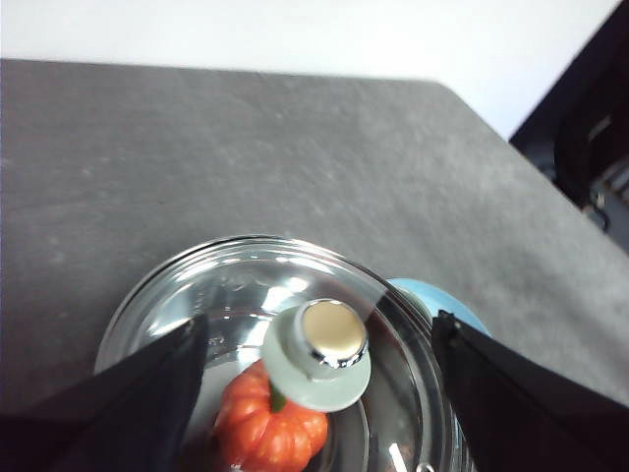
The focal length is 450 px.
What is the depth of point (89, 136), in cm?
55.3
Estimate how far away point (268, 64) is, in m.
0.81
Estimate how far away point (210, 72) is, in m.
0.75
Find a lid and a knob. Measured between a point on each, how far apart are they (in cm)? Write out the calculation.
Lid: pixel (296, 333), depth ≈ 24.7 cm
Knob: pixel (320, 354), depth ≈ 24.1 cm
Difference across the image ≈ 1.7 cm
Depth difference = 24.7 - 24.1 = 0.6 cm
Straight-line distance = sqrt(difference across the image^2 + depth difference^2) = sqrt(1.7^2 + 0.6^2) = 1.8 cm
